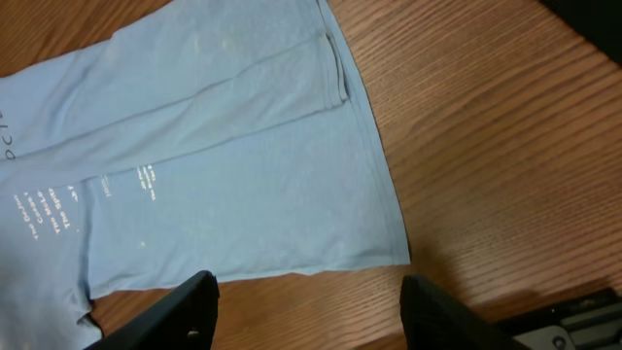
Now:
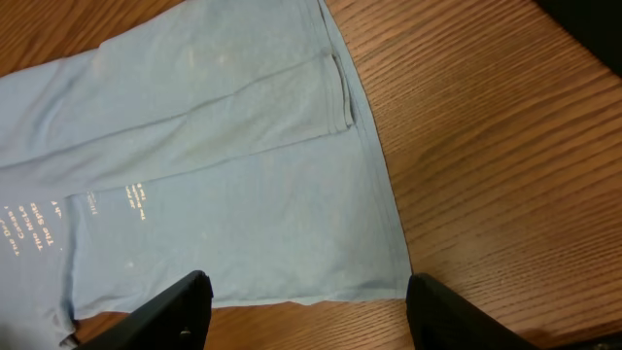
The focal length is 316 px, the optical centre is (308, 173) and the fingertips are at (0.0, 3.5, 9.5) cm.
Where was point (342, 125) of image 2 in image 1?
[337, 100]
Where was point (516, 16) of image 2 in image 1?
out of view
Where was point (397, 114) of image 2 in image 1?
[388, 88]
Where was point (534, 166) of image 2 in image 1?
[518, 132]
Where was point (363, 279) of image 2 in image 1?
[362, 248]
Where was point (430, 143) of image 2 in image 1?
[420, 115]
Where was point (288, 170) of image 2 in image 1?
[288, 146]
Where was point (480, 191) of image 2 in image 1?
[468, 158]
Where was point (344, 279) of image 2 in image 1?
[343, 249]
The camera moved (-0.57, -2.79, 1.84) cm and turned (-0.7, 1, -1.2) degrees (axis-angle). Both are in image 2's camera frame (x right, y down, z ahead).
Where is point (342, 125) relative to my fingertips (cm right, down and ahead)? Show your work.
Same point in image 1: (337, 100)
Lens distortion: small
Corrected for the turn = (337, 100) rotated by (0.7, -1, 1.2) degrees = (333, 97)
Parallax in y = 97 - 125 = -28 px
Pixels from centre = 97 - 173 = -76 px
Depth = (focal length * move down - pixels from centre * move ahead) / parallax = (316 * (-2.79) - (-76) * 1.84) / (-28) = (-881.64 - (-139.84)) / (-28) = -741.8 / (-28) = 26.5 cm
Right of the camera = (x - centre x) * depth / focal length = (342 - 308) * 26.5 / 316 = 2.9 cm
Down from the camera = (y - centre y) * depth / focal length = (125 - 173) * 26.5 / 316 = -4.0 cm
Offset = (right, down, depth) - fingertips = (2.9, -4.0, 26.5) - (0.0, 3.5, 9.5) = (2.9, -7.5, 17.0) cm
Between the fingers? no
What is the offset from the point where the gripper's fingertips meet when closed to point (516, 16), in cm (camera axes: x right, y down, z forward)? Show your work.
Same point in image 1: out of view, so can't triangulate
Depth by eye ≈ 22.9 cm
Right of the camera ≈ 15.3 cm
Down from the camera ≈ -11.6 cm
Offset = (right, down, depth) - fingertips = (15.3, -11.6, 22.9) - (0.0, 3.5, 9.5) = (15.3, -15.1, 13.4) cm
Between the fingers? no
